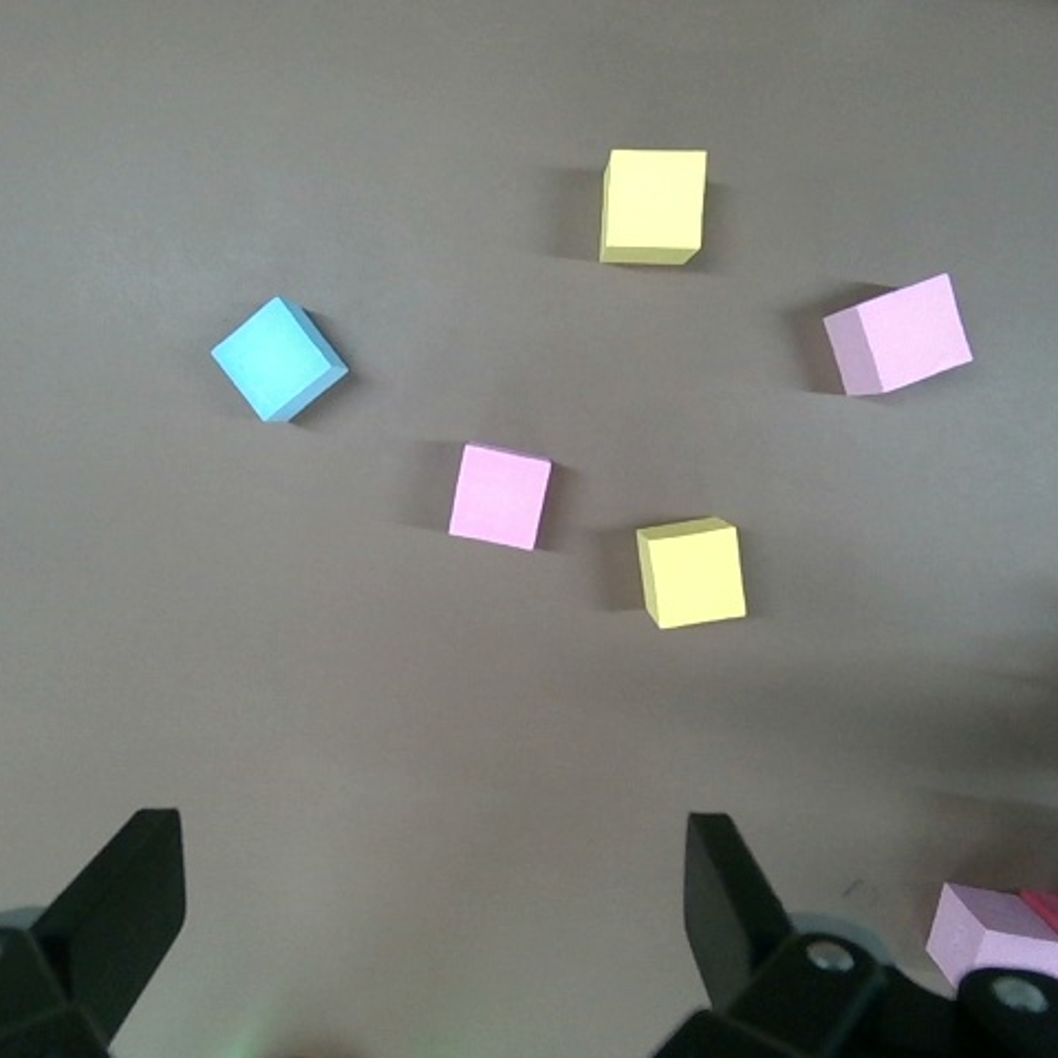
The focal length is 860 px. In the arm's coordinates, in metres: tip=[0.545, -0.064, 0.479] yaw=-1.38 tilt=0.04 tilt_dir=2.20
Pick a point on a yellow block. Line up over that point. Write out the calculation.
Yellow block: at (693, 585)
Spot straight below the gripper: (499, 552)
Gap right in the image ≈ 0.134 m
Gap up in the image ≈ -0.018 m
Image right, in the arm's axes = (cos(yaw), sin(yaw)) = (cos(-1.38), sin(-1.38)) = (0.190, -0.982)
Image up, in the arm's axes = (-sin(yaw), cos(yaw)) = (0.982, 0.190)
Move = gap right · image right + gap up · image up = 0.134 · (0.190, -0.982) + (-0.018) · (0.982, 0.190) = (0.008, -0.135) m
Target = tip + move = (0.545, -0.064) + (0.008, -0.135) = (0.553, -0.199) m
Length of the move = √(0.008² + (-0.135)²) = 0.135 m
Lined up already (within 0.02 m)? 0.135 ≥ 0.02, so no
